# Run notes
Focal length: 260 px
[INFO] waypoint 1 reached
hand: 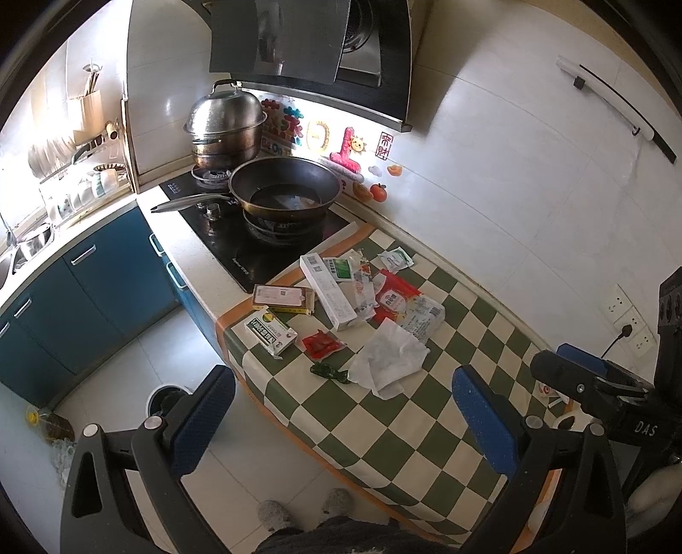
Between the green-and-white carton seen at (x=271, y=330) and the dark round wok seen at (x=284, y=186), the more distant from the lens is the dark round wok.
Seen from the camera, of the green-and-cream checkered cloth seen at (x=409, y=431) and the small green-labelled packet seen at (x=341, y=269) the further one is the small green-labelled packet.
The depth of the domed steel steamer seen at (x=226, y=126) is sixty-seven centimetres.
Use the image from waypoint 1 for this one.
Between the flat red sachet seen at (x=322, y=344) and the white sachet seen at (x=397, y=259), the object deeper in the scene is the white sachet.
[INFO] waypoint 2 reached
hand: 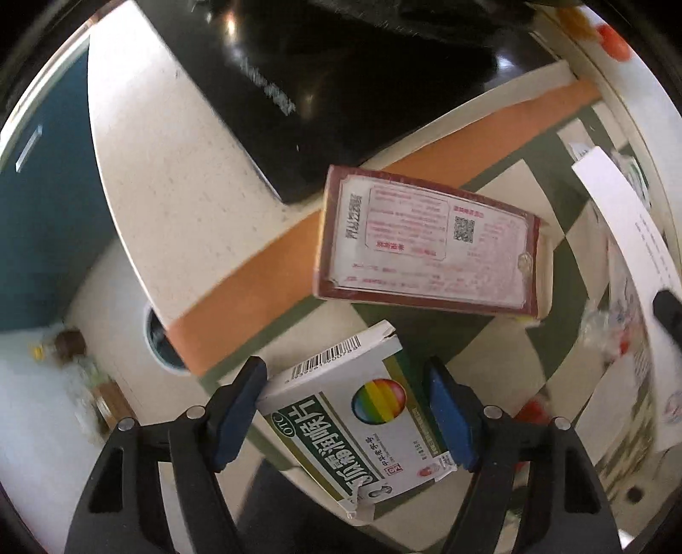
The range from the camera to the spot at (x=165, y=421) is eighty-nine centimetres.
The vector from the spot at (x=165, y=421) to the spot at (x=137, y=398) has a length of nineteen centimetres.
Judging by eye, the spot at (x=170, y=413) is ninety centimetres from the camera.
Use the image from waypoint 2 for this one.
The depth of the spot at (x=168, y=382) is ninety centimetres.
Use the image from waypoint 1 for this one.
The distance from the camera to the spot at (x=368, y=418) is forty-eight centimetres.
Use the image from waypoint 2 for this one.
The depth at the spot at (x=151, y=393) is eighty-nine centimetres.
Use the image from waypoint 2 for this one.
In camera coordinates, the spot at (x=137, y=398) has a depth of eighty-eight centimetres.
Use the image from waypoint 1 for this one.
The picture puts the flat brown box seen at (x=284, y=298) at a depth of sixty-one centimetres.
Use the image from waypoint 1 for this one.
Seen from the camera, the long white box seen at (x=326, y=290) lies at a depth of sixty-four centimetres.
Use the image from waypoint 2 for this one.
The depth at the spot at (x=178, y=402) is ninety centimetres.
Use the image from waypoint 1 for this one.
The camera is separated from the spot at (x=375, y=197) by eighty-one centimetres.
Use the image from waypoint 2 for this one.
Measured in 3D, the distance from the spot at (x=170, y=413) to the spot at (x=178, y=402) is nine centimetres.
